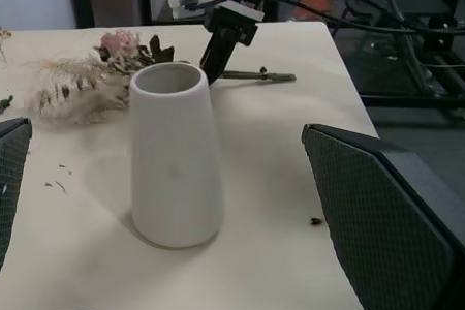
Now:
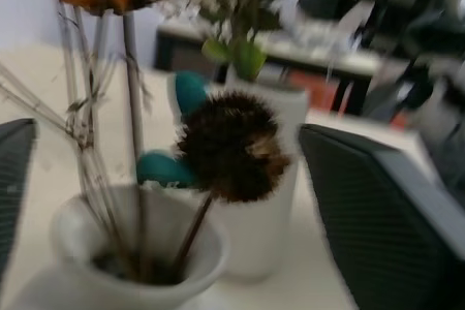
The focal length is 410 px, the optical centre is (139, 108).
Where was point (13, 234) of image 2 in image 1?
on the gripper
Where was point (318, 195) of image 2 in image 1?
on the gripper
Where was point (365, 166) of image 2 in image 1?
on the gripper
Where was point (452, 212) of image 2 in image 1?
on the gripper
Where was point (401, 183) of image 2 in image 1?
on the gripper
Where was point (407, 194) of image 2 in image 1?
on the gripper
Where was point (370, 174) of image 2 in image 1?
on the gripper
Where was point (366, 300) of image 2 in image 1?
on the gripper
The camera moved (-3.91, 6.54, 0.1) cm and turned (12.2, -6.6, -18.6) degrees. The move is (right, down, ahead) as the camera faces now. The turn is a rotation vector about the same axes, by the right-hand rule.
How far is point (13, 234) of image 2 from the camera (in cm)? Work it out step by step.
Match in image 1: it moves with the camera, so can't triangulate
Depth by eye ≈ 8.3 cm
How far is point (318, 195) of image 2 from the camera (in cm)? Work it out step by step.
Match in image 1: it moves with the camera, so can't triangulate
Depth by eye ≈ 9.2 cm
